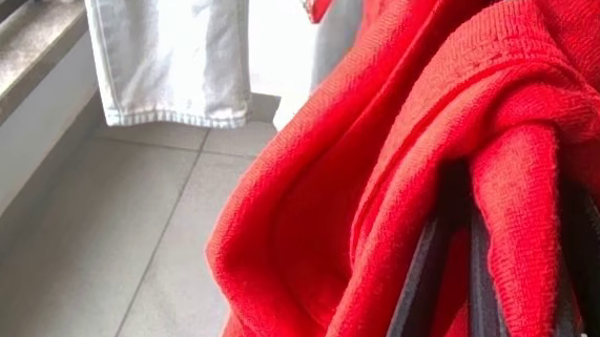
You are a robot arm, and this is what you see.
farthest of the spot at pixel x=322, y=208 and the spot at pixel x=559, y=2 ... The spot at pixel x=322, y=208.
camera range to the spot at pixel x=303, y=167 ... 5.1 inches.
lens-to-spot at pixel x=592, y=38 distance ... 4.6 inches.
camera-to-spot at pixel x=381, y=90 distance ... 4.9 inches.
nearer of the spot at pixel x=303, y=168 and the spot at pixel x=201, y=92 ... The spot at pixel x=303, y=168.
